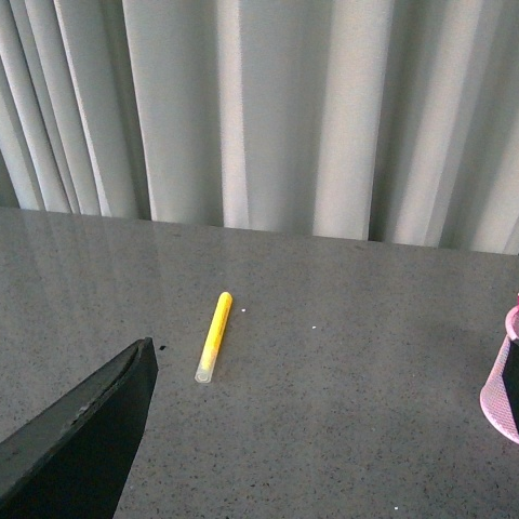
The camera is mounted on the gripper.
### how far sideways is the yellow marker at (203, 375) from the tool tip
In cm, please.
left by 8.9 centimetres

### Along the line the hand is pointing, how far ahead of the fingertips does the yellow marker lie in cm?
23.4 centimetres

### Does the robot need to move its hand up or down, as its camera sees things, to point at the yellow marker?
down

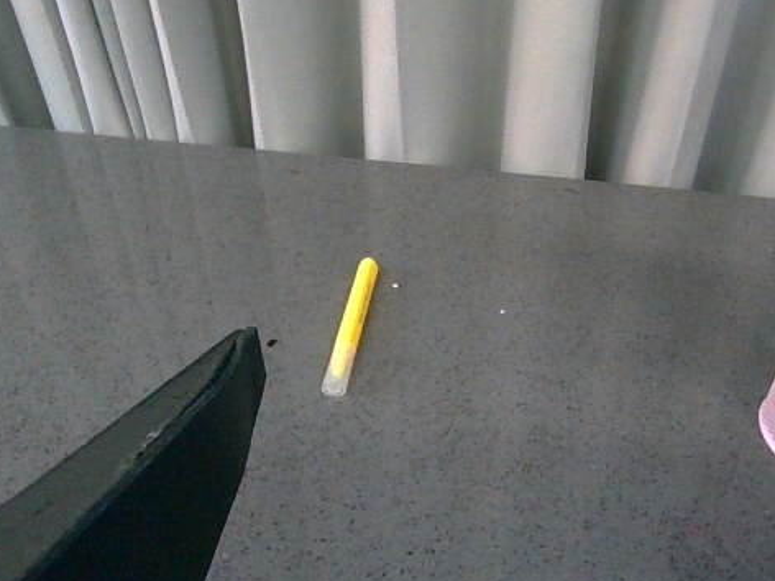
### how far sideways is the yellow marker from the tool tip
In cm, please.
left by 8.5 centimetres

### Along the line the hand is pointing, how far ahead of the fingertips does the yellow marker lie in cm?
26.4 centimetres

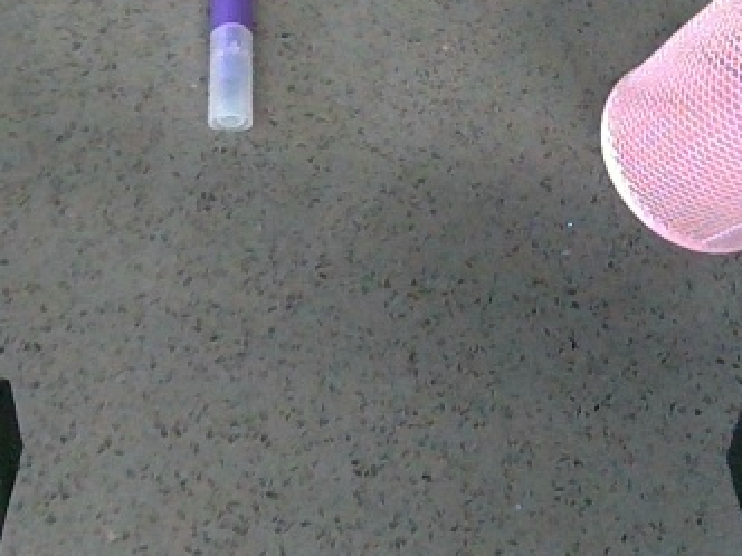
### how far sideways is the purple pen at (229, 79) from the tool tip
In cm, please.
left by 2.8 centimetres

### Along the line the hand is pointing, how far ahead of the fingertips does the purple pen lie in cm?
21.0 centimetres

